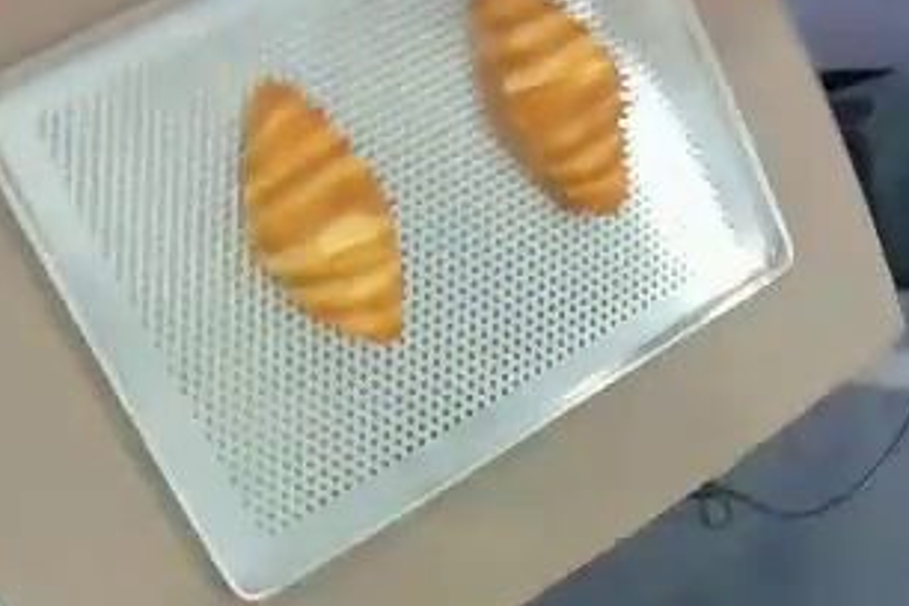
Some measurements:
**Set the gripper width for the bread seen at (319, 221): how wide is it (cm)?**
7.0 cm.

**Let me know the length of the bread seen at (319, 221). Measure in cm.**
12.9 cm.

